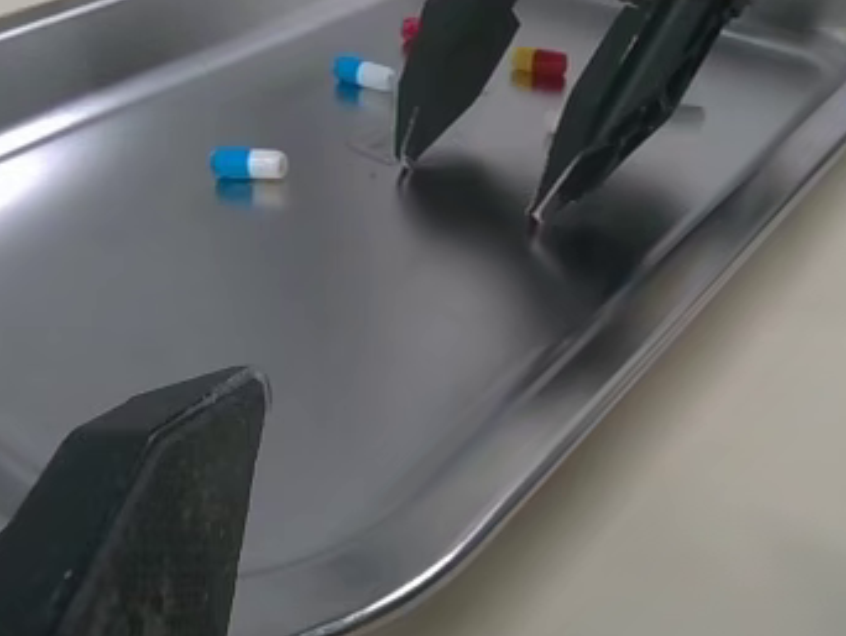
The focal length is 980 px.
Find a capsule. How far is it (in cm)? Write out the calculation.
Location: (228, 162)
Edges: (211, 163), (288, 163)
Size in the image = 288 - 211 = 77 px
True size ~ 1.9 cm
Distance from the camera = focal length * true size / size in the image = 980 * 1.9 / 77 = 24.2 cm
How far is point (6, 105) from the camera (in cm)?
26.1
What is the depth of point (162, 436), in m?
0.077
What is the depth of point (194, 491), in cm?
8.1
